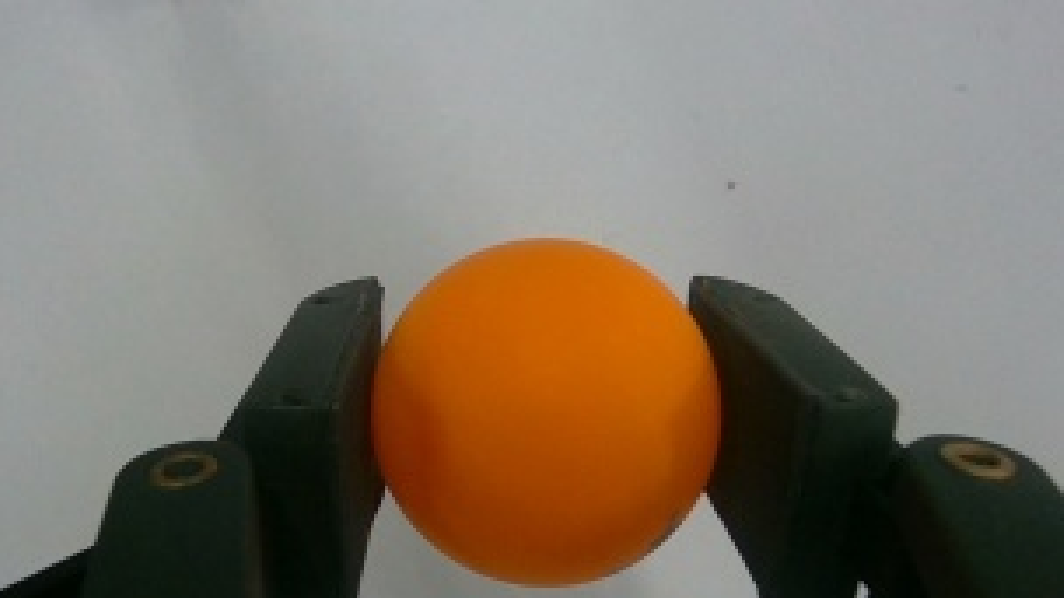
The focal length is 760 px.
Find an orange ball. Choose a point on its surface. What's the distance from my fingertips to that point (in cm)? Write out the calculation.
Where the fingertips would meet: pixel (541, 414), depth ≈ 11.2 cm
Orange ball: pixel (547, 386), depth ≈ 8.7 cm
Forward = object depth - fingertip depth = 8.7 - 11.2 = -2.5 cm
Right of the fingertips ≈ -0.1 cm
Down from the fingertips ≈ -0.5 cm
Distance = √(forward² + right² + down²) = √((-2.5)² + (-0.1)² + (-0.5)²) = 2.6 cm
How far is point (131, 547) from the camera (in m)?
0.06
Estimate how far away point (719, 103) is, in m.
0.21
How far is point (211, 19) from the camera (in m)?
0.24
